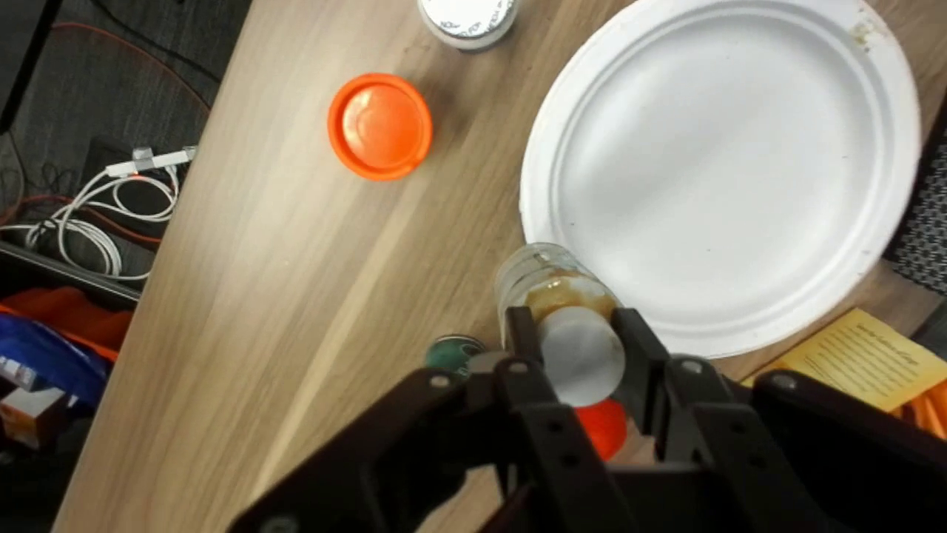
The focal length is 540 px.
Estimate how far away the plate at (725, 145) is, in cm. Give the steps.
Actual span ~ 21.7 cm
Opposite edges: (521, 178), (912, 178)
Span in the image = 912 - 521 = 391 px
Distance = focal length * actual span / span in the image = 540 * 21.7 / 391 = 30.0 cm
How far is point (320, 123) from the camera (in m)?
0.317
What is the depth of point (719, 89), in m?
0.304
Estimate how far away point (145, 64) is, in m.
1.357
